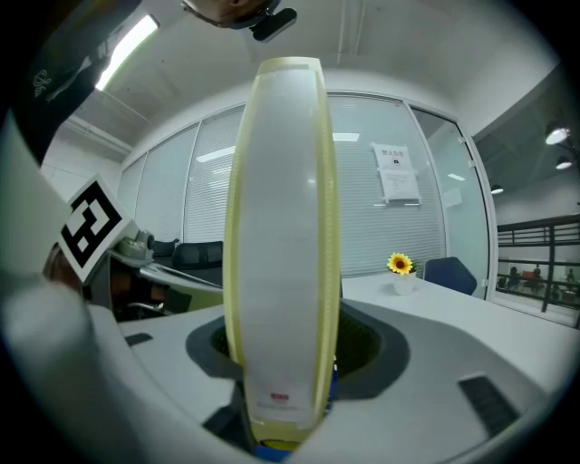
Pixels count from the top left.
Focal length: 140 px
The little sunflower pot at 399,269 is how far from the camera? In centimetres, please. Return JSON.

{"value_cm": 44.4}

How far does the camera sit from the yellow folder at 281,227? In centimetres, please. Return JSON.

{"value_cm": 6.6}

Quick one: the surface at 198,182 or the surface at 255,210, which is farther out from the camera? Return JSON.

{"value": "surface at 198,182"}

